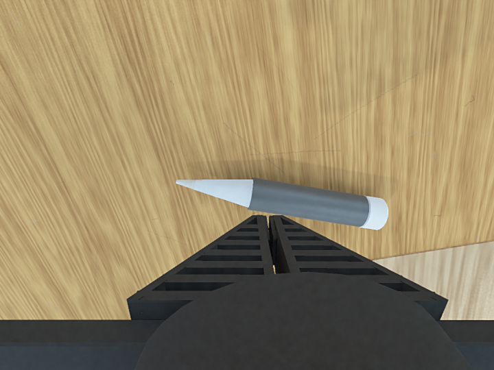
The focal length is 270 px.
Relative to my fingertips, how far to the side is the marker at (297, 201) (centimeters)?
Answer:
Something like 1.9cm right.
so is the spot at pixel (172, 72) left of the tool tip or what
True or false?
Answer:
true
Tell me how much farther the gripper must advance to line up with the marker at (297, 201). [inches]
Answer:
1.4in from the fingertips.
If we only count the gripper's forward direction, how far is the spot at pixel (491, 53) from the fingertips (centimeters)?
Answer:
Roughly 5.5cm ahead of the tips.
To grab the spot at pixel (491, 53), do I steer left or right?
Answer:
Right!
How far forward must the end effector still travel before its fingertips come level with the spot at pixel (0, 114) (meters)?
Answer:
Roughly 0.054m ahead of the tips.
